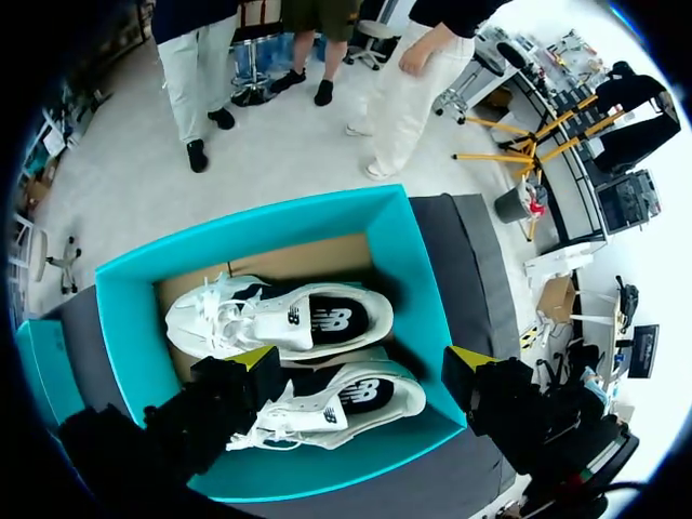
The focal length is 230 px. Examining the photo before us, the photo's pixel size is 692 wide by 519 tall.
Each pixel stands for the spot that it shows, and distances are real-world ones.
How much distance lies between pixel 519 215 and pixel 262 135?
1.82 m

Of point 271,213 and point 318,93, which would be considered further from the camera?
point 318,93

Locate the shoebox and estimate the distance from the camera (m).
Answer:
(401, 260), 0.258 m

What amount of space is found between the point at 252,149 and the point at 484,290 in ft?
4.40

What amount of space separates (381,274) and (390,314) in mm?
117

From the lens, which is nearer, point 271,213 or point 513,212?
point 271,213

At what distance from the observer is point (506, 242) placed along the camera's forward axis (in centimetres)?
150.8

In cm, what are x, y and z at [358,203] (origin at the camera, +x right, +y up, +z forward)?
(-0.5, 6.5, 23.0)

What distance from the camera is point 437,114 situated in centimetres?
157.0

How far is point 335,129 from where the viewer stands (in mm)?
1262

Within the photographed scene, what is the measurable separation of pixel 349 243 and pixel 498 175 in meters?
1.93

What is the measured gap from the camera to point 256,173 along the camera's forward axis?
108.1cm

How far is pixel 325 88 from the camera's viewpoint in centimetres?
119.8

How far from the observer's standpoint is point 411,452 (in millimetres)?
189

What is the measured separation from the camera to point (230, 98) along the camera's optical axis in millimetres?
1065

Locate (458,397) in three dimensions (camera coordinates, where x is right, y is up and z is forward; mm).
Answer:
(44, -61, 86)

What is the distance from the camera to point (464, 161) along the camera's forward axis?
153.4 cm
